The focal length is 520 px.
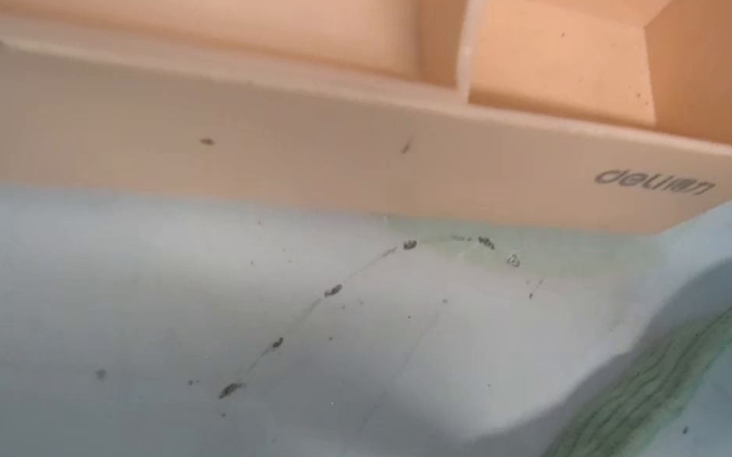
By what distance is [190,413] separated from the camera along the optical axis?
105 millimetres

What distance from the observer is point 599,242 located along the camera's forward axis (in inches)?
5.51

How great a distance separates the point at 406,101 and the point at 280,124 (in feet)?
0.069

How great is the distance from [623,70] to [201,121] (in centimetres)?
12.2

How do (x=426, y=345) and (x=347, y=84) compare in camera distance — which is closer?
(x=347, y=84)

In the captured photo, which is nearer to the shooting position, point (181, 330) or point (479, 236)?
point (181, 330)

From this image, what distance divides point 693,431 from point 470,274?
0.078 metres

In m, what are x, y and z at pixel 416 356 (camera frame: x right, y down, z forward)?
(0.012, 0.028, 0.119)

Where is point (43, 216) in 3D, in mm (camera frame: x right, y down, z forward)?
(-60, -1, 112)

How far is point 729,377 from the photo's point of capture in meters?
0.137

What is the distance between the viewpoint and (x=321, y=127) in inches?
3.63

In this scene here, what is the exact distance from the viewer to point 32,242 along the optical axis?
11.0cm

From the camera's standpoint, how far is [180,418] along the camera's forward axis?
0.105 m

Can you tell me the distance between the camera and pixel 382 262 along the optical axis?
4.89 inches

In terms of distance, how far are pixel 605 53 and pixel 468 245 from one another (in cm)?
7.2

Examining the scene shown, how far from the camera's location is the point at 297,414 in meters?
0.109

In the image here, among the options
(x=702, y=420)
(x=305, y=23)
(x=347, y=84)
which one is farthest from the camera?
(x=702, y=420)

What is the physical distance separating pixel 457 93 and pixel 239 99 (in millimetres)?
33

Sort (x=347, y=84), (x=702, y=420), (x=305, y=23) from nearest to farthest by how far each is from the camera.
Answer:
1. (x=347, y=84)
2. (x=305, y=23)
3. (x=702, y=420)

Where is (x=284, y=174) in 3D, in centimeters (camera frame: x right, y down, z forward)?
(-1.5, -0.9, 10.6)

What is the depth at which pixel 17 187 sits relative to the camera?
0.371 feet

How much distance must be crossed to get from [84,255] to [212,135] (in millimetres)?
39

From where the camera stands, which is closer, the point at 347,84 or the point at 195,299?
the point at 347,84
